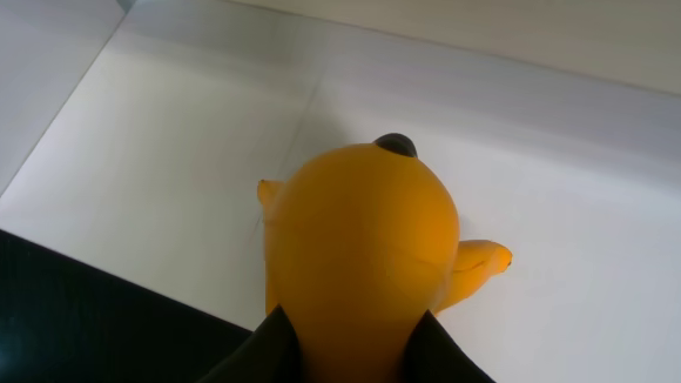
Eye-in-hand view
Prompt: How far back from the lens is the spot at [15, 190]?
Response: 0.223 m.

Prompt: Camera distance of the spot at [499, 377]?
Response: 0.169 m.

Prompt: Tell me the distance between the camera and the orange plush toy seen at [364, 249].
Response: 0.081 m.

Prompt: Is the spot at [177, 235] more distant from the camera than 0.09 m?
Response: Yes.

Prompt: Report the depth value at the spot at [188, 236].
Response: 0.204 m.

